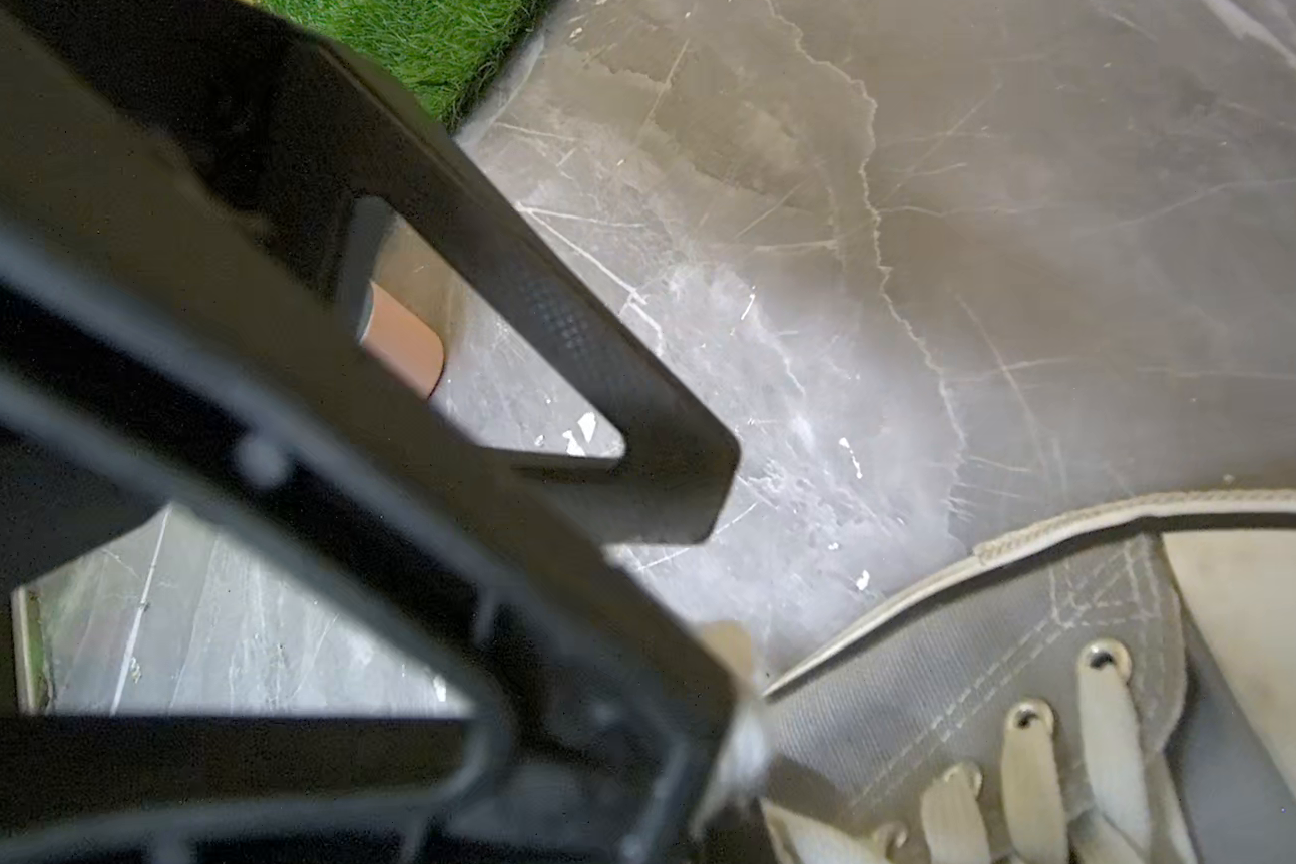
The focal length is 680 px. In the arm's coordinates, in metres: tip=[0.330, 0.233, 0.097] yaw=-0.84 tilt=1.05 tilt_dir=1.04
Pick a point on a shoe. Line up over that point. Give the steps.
Shoe: at (1046, 678)
Where the gripper would land: (818, 736)
Gap right in the image ≈ 0.046 m
Gap up in the image ≈ 0.009 m
Image right, in the arm's axes = (cos(yaw), sin(yaw)) = (cos(-0.84), sin(-0.84)) = (0.667, -0.745)
Image up, in the arm's axes = (-sin(yaw), cos(yaw)) = (0.745, 0.667)
Move = gap right × image right + gap up × image up = 0.046 × (0.667, -0.745) + 0.009 × (0.745, 0.667) = (0.037, -0.028) m
Target = tip + move = (0.330, 0.233) + (0.037, -0.028) = (0.367, 0.205) m
Length of the move = √(0.037² + (-0.028)²) = 0.046 m
Lined up before the move (within 0.02 m)? 0.046 ≥ 0.02, so no
